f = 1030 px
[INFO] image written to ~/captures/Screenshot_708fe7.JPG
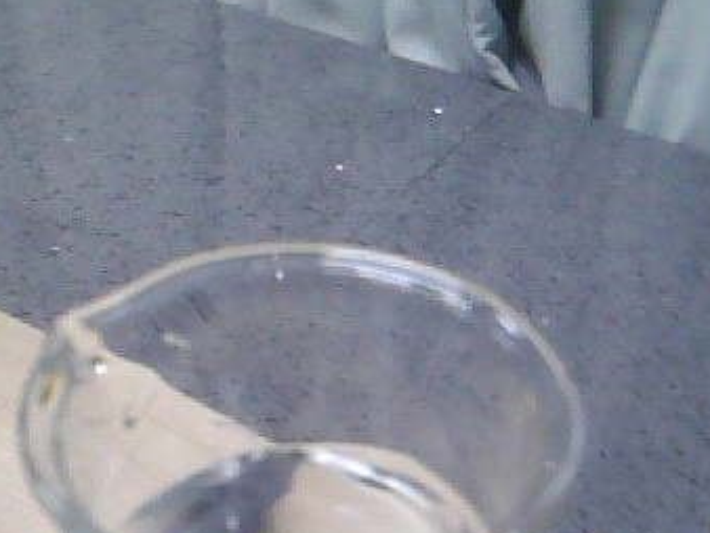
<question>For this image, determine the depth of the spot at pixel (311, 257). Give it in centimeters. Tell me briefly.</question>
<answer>That's 11 cm.</answer>
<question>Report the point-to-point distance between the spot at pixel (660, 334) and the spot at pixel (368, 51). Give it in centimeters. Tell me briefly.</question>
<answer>About 28 cm, straight-line.</answer>
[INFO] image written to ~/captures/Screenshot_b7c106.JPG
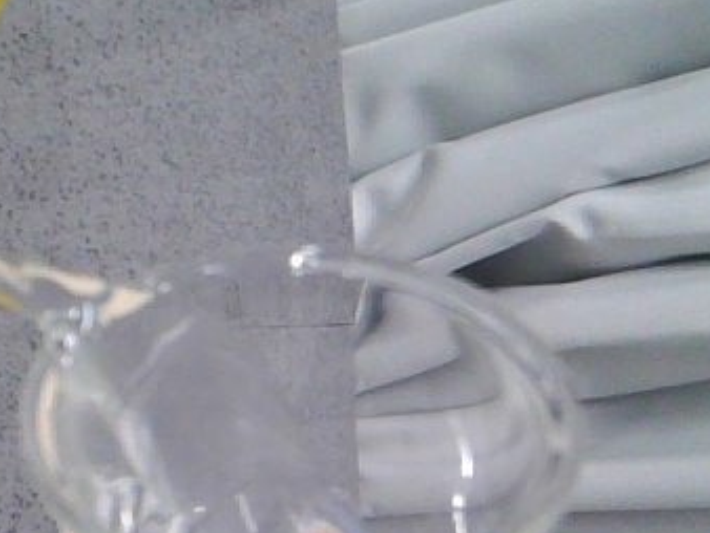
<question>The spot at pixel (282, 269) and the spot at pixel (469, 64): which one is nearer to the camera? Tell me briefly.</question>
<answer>The spot at pixel (282, 269) is the nearer one.</answer>
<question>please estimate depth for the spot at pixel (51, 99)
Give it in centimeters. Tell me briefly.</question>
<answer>Roughly 39 cm.</answer>
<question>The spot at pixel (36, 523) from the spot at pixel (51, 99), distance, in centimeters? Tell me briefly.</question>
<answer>approx 16 cm</answer>
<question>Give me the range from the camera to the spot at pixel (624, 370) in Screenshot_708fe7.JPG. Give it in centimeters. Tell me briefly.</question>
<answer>I'd estimate 39 cm.</answer>
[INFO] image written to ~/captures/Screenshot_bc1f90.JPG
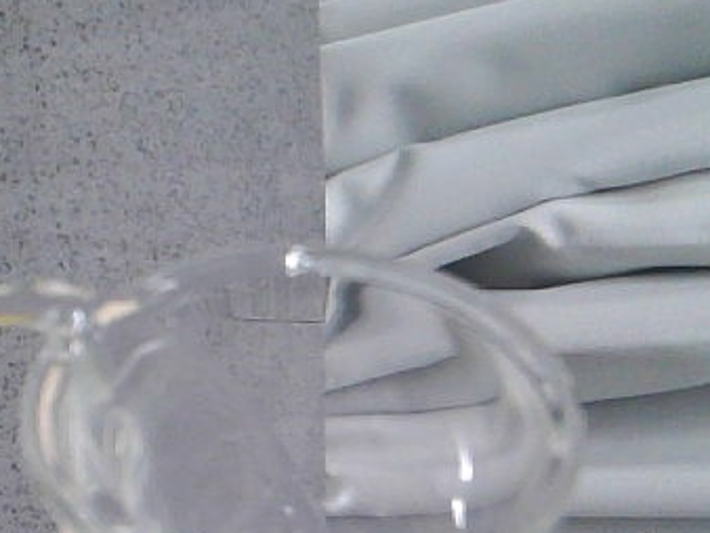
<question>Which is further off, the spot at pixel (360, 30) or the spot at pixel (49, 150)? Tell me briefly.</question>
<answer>The spot at pixel (360, 30) is further away.</answer>
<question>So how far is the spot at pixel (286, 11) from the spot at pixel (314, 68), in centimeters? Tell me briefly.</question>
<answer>I get 4 cm.</answer>
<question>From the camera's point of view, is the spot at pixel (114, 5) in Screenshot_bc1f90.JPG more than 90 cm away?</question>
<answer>No.</answer>
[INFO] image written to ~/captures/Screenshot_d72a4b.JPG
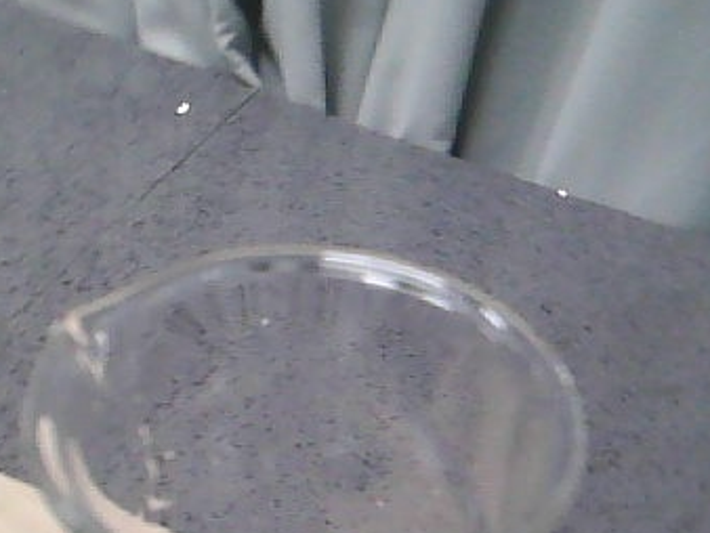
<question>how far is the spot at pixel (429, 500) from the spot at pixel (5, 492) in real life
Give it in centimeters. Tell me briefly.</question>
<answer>Just about 22 cm.</answer>
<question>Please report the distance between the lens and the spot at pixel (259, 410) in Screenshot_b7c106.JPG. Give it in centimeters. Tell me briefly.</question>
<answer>Close to 12 cm.</answer>
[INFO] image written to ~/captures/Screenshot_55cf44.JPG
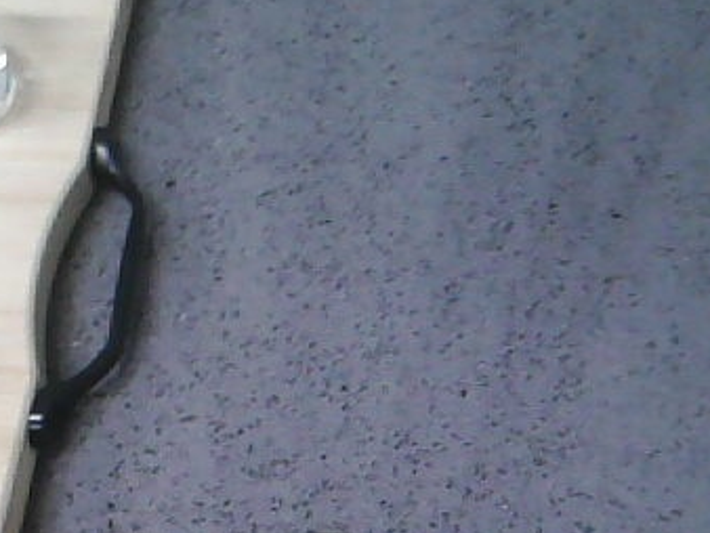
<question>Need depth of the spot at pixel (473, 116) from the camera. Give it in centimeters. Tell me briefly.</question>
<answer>It's roughly 37 cm from the lens.</answer>
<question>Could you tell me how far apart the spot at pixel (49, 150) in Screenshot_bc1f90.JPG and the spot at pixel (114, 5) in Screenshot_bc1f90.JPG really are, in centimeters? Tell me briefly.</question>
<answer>~8 cm</answer>
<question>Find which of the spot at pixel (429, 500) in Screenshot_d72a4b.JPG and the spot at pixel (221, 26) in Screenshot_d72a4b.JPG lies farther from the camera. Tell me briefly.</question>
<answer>That's the spot at pixel (221, 26) in Screenshot_d72a4b.JPG.</answer>
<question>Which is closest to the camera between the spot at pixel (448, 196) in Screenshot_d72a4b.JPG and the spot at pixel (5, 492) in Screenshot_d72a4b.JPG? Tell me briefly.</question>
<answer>It looks like the spot at pixel (5, 492) in Screenshot_d72a4b.JPG is nearer.</answer>
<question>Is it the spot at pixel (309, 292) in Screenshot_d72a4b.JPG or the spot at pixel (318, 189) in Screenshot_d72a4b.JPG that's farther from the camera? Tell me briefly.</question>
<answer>Probably the spot at pixel (318, 189) in Screenshot_d72a4b.JPG.</answer>
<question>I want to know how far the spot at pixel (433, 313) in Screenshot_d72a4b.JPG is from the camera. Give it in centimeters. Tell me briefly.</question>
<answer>The spot at pixel (433, 313) in Screenshot_d72a4b.JPG sits about 11 cm away.</answer>
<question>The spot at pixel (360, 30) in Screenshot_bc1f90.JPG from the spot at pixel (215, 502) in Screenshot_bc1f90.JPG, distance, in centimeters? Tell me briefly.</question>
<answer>About 54 cm, straight-line.</answer>
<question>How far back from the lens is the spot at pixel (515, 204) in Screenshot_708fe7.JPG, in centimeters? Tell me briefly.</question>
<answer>Close to 48 cm.</answer>
